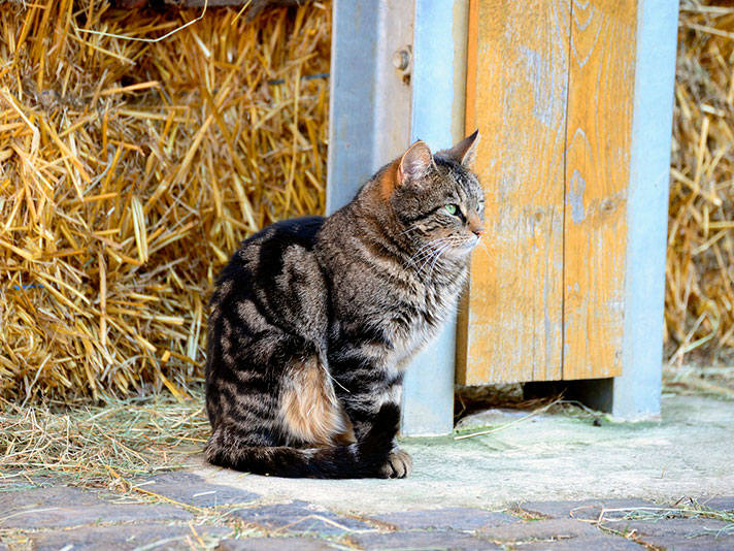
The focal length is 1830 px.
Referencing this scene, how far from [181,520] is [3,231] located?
269 cm

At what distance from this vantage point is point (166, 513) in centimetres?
482

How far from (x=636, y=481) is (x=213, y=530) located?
1855mm

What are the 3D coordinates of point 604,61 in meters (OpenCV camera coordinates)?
(0.97, -0.87, 7.48)

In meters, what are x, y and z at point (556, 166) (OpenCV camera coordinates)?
(0.76, -0.44, 7.37)

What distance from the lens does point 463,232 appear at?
630cm

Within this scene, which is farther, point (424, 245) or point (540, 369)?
point (540, 369)

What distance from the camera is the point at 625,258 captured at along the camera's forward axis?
7707 millimetres

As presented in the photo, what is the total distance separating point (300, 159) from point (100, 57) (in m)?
1.23

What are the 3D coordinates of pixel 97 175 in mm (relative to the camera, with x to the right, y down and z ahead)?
(-1159, -428, 7856)

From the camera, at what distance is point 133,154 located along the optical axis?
8196 mm

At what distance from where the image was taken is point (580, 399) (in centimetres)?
821

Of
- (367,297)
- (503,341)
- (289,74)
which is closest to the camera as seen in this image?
(367,297)

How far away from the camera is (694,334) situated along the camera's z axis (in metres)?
10.4

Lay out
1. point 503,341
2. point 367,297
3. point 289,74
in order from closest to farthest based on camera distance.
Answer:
point 367,297 < point 503,341 < point 289,74

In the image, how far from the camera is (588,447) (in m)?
6.89

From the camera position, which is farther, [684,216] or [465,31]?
[684,216]

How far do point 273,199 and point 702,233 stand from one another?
2.77m

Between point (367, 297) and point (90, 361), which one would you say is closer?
point (367, 297)

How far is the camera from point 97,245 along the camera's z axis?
779 cm

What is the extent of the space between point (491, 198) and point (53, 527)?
306cm

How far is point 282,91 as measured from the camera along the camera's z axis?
8.73 meters

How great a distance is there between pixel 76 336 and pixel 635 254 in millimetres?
2385
